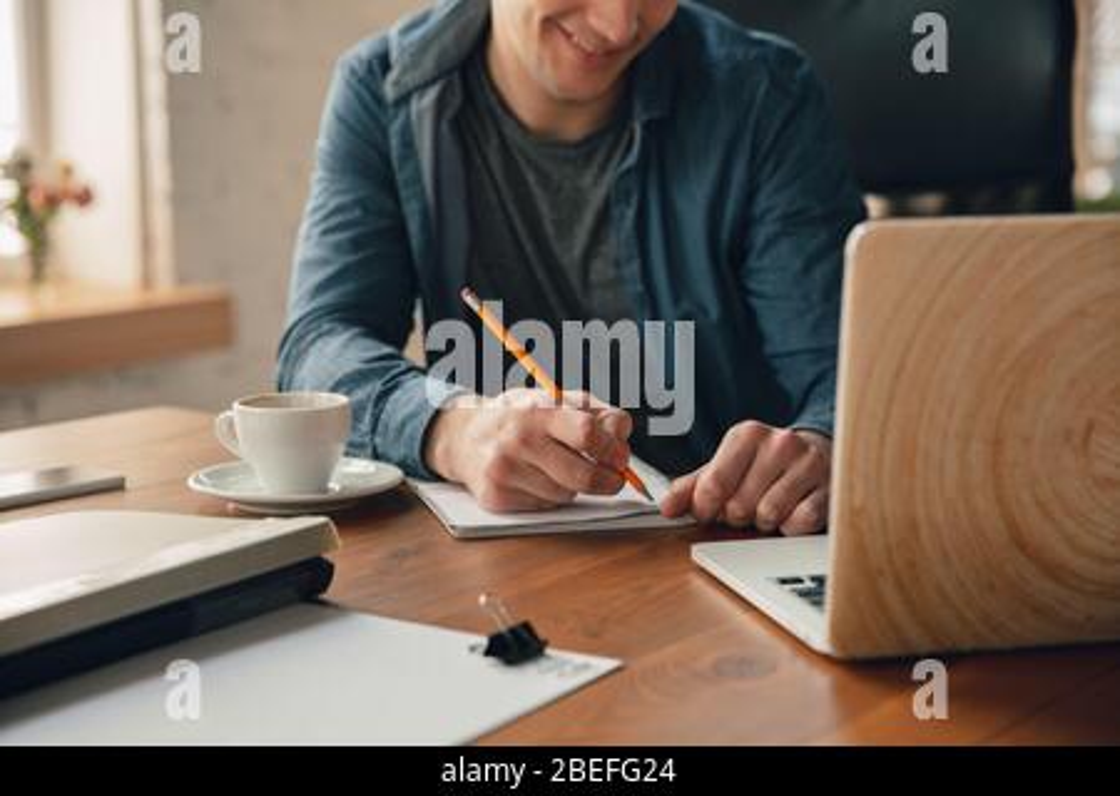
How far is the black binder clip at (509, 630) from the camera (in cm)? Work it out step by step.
Edges: (478, 600), (547, 649)
Physical size ~ 4.5 cm
Size in pixels = sqrt((547 - 478)**2 + (649 - 600)**2) = 85 px
Focal length ~ 1470 px
Distance = focal length * physical size / size in pixels = 1470 * 4.5 / 85 = 77.8 cm
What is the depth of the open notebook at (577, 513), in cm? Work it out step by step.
Edges: (415, 495), (667, 479)
Physical size ~ 18.2 cm
Size in pixels = sqrt((667 - 415)**2 + (495 - 479)**2) = 253 px
Distance = focal length * physical size / size in pixels = 1470 * 18.2 / 253 = 105.7 cm
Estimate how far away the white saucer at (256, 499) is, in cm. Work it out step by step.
Edges: (186, 483), (404, 479)
Physical size ~ 16.7 cm
Size in pixels = sqrt((404 - 186)**2 + (483 - 479)**2) = 218 px
Distance = focal length * physical size / size in pixels = 1470 * 16.7 / 218 = 112.6 cm
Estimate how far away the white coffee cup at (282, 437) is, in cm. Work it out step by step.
Edges: (214, 430), (350, 430)
Physical size ~ 10.2 cm
Size in pixels = 350 - 214 = 136 px
Distance = focal length * physical size / size in pixels = 1470 * 10.2 / 136 = 110.2 cm
